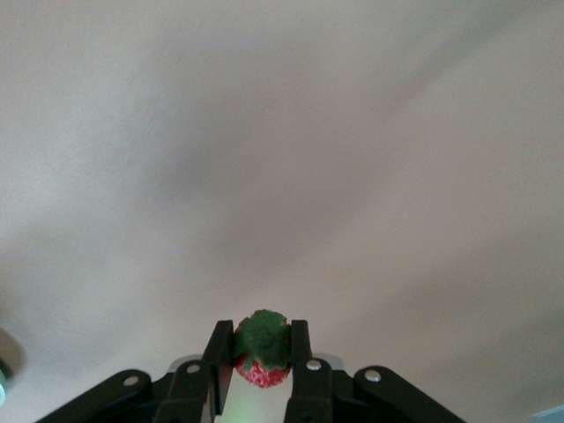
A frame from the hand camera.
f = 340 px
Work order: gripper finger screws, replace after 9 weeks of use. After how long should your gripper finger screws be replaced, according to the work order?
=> 9 weeks
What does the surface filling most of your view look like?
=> Plain, pale grey, softly shadowed
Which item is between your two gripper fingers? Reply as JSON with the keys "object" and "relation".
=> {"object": "strawberry", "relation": "between the gripper fingers"}
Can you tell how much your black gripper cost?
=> No, the photo can't show that.
From the camera's point of view, is the point at (419, 30) or the green leafy cap at (262, 349) farther away? Use a full sentence.
=> Between the green leafy cap at (262, 349) and the point at (419, 30), the object deeper in the scene is the point at (419, 30).
